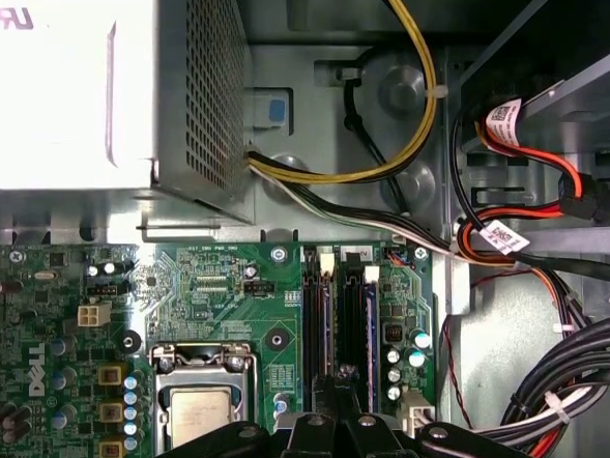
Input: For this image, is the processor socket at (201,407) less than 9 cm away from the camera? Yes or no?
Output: No
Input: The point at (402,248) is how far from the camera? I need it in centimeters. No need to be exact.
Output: 21
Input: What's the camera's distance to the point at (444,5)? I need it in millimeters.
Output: 183
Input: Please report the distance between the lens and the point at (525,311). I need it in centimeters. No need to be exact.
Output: 23
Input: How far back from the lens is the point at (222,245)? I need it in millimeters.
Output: 211
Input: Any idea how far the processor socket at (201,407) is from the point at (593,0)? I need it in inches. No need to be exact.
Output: 9
